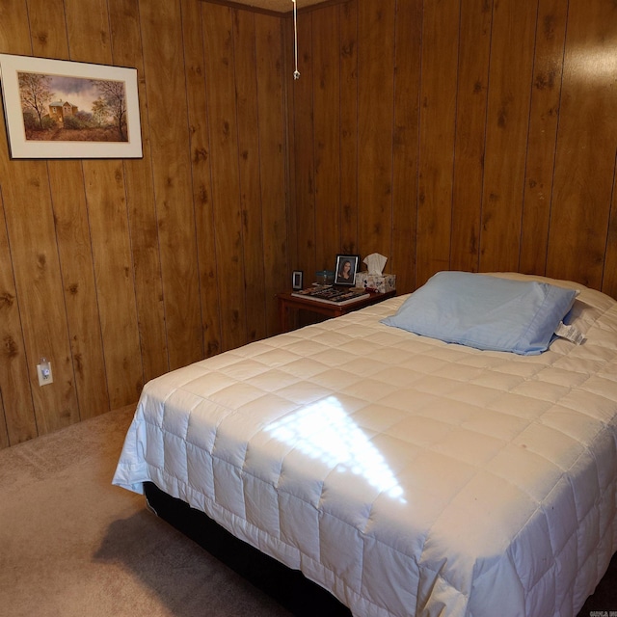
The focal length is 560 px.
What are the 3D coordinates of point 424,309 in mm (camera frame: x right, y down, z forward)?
(527, 7, 2518)

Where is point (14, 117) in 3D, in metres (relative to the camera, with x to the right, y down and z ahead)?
(-1.39, -0.90, 2.62)

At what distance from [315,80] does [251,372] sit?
235 cm

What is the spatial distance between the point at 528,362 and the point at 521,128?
52.5 inches

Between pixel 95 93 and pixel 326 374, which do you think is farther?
pixel 95 93

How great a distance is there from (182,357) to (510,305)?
6.82 ft

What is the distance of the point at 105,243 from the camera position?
308cm

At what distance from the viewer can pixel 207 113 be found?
342 cm

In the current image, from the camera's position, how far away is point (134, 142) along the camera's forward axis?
3.10 meters

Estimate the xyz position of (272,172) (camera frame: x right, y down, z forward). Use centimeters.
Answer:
(-25, -94, 384)

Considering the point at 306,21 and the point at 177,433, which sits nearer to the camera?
the point at 177,433

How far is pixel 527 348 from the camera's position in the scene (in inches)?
85.4

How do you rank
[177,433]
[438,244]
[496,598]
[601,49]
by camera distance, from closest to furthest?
1. [496,598]
2. [177,433]
3. [601,49]
4. [438,244]

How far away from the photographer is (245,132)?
363cm

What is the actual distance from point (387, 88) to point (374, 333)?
163cm

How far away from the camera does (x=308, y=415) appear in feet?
5.57

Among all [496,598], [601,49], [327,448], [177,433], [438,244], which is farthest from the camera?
[438,244]

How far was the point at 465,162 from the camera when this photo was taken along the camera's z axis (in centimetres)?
303

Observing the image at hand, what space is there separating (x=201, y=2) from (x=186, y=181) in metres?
1.04

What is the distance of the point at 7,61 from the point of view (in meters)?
2.56

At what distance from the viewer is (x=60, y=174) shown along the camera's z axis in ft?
9.32

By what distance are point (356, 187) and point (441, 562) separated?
8.93 ft

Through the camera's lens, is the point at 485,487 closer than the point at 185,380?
Yes
